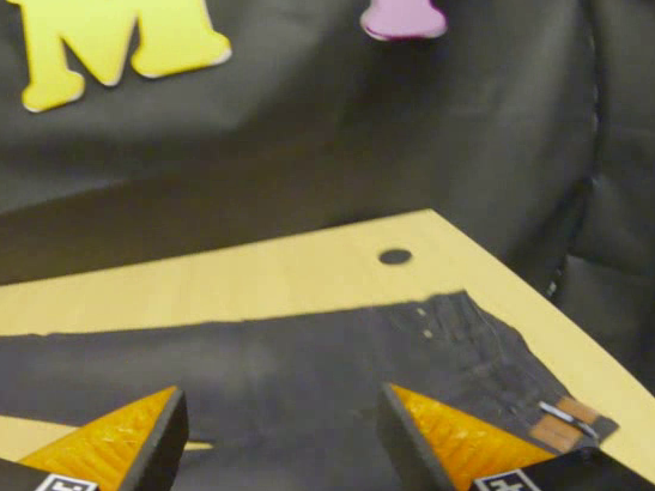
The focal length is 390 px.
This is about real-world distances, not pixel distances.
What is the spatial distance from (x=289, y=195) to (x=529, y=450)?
24.35 inches

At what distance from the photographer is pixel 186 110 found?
1.761 feet

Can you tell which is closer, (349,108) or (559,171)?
(349,108)

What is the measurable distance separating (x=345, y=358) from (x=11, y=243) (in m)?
0.671

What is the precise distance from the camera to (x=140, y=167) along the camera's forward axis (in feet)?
1.855

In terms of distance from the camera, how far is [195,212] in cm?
63.9

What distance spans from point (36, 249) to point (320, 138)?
593 millimetres

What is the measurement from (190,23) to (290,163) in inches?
12.41

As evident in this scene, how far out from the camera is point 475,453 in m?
0.090

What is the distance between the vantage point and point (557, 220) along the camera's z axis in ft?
2.624

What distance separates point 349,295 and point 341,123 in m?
0.322

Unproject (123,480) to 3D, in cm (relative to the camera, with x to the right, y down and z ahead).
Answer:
(-4.9, 6.9, 7.1)

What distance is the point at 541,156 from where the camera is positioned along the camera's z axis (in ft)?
2.347

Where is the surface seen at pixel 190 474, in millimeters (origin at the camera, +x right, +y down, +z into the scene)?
(-104, 215, 249)

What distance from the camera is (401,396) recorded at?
0.439ft

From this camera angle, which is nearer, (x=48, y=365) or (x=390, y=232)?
(x=48, y=365)

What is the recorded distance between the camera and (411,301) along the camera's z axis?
46.7 centimetres

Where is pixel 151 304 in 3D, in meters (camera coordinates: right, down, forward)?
(-0.266, 0.105, 0.539)

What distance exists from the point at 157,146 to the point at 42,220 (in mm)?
285

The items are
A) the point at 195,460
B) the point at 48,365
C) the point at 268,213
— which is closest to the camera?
the point at 195,460

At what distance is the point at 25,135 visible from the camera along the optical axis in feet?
1.601

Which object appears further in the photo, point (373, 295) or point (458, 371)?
point (373, 295)

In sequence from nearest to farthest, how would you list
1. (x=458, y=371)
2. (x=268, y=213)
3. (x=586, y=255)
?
(x=458, y=371)
(x=268, y=213)
(x=586, y=255)
